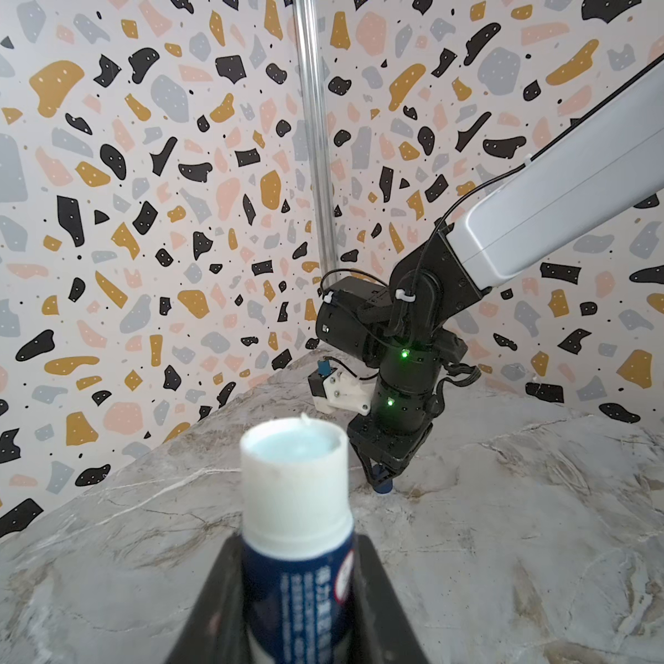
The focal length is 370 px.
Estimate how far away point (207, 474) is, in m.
0.533
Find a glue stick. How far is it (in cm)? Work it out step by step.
Position in the image: (297, 531)
Endpoints: (243, 540), (352, 538)
Size in pixels = √((352 − 243)² + (540 − 538)²) = 109 px
Real size ≈ 2.2 cm
Depth = focal length × real size / size in pixels = 370 × 2.2 / 109 = 7.5 cm
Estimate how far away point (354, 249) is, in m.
0.802
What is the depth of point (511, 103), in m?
0.542
